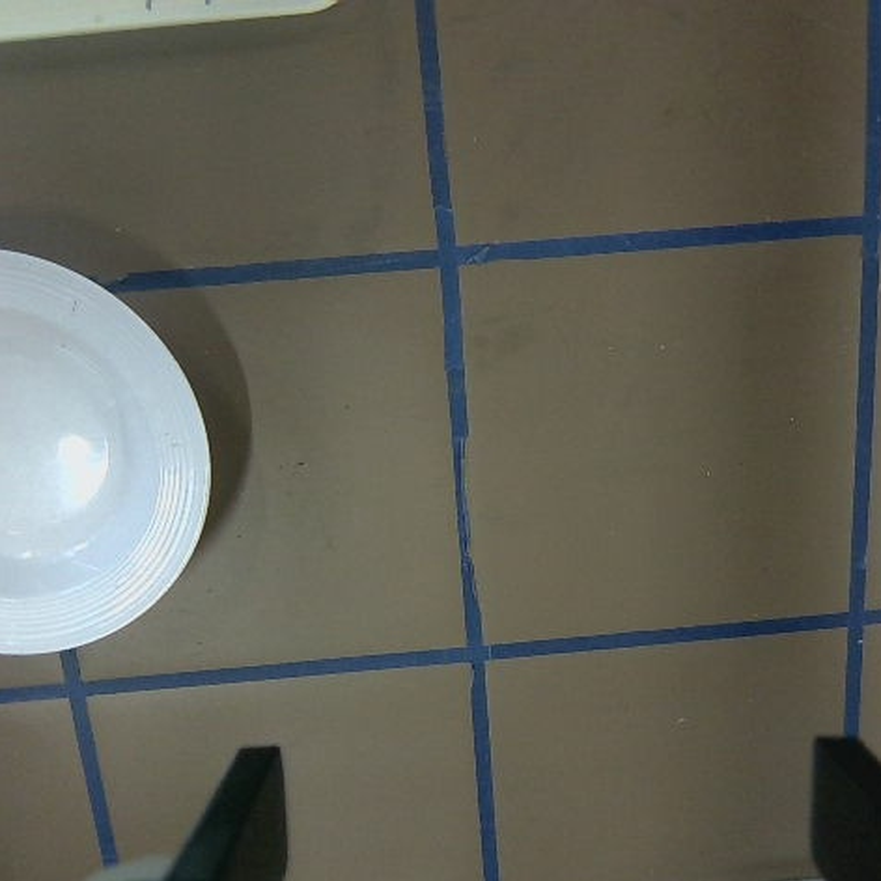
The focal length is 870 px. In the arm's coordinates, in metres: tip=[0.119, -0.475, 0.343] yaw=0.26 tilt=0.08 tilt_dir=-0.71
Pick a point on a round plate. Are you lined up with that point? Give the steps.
Round plate: pixel (28, 478)
Going straight down, the gripper lands at: (472, 443)
Error right in the picture ≈ -0.250 m
Error up in the picture ≈ -0.011 m
Picture right, in the arm's axes = (cos(yaw), sin(yaw)) = (cos(0.26), sin(0.26)) = (0.966, 0.257)
Picture up, in the arm's axes = (-sin(yaw), cos(yaw)) = (-0.257, 0.966)
Move = error right × picture right + error up × picture up = -0.250 × (0.966, 0.257) + (-0.011) × (-0.257, 0.966) = (-0.239, -0.075) m
Target = tip + move = (0.119, -0.475) + (-0.239, -0.075) = (-0.120, -0.550) m
Distance to move = √((-0.239)² + (-0.075)²) = 0.250 m
Lined up (within 0.02 m)? 0.250 ≥ 0.02, so no
